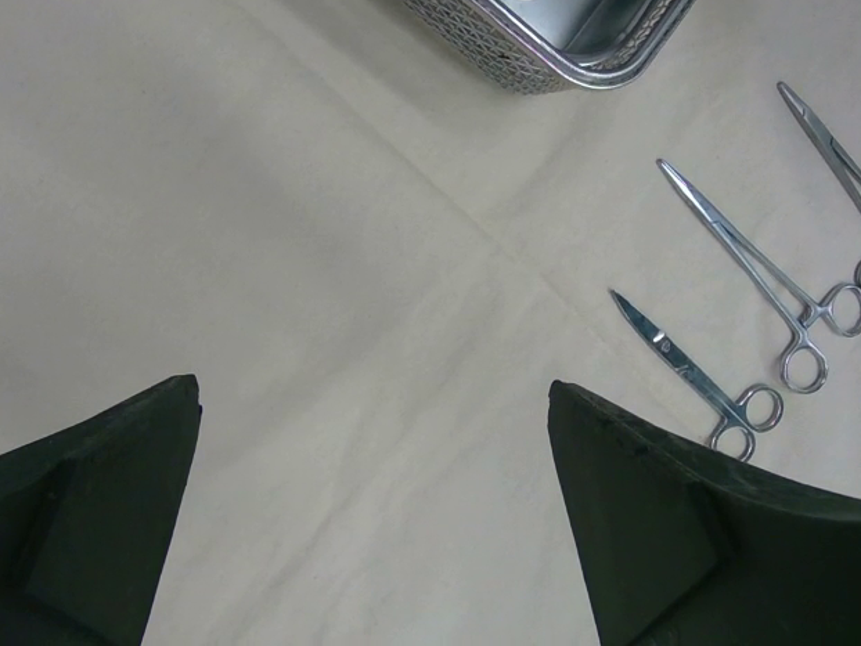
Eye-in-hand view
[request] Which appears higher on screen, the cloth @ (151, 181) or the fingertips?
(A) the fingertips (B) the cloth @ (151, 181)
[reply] B
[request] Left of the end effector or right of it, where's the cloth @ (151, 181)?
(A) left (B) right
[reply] A
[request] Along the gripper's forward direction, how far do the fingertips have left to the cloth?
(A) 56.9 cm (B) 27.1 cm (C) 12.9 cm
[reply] C
